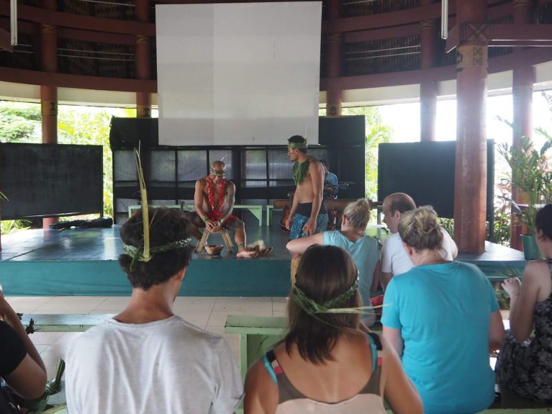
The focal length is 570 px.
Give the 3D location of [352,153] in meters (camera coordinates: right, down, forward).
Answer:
(1.34, -0.94, 10.15)

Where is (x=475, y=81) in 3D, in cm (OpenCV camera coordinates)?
(219, -138, 641)

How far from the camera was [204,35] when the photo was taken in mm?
9362

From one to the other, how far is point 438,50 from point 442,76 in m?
0.59

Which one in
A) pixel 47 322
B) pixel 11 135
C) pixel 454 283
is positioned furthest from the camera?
pixel 11 135

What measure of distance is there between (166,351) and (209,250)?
4872 mm

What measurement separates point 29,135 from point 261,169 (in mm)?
10482

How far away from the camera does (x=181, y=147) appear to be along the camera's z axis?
1015 centimetres

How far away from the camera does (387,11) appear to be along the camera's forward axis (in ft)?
32.4

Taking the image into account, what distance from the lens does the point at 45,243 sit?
288 inches

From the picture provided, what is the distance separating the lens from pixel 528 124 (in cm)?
857

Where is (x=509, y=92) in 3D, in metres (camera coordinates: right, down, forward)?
(4.06, -1.99, 10.11)

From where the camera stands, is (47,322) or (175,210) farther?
(47,322)

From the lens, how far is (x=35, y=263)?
5946 millimetres

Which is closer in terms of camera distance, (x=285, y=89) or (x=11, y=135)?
(x=285, y=89)

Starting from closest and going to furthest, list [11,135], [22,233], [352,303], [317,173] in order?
[352,303] → [317,173] → [22,233] → [11,135]

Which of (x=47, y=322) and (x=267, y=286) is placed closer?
(x=47, y=322)

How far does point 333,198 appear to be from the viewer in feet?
27.7

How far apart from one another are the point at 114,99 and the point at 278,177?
3521 millimetres

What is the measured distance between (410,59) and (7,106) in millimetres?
12607

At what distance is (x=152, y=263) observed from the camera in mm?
1457

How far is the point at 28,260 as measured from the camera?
5.97m

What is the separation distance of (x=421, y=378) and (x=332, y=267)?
851mm
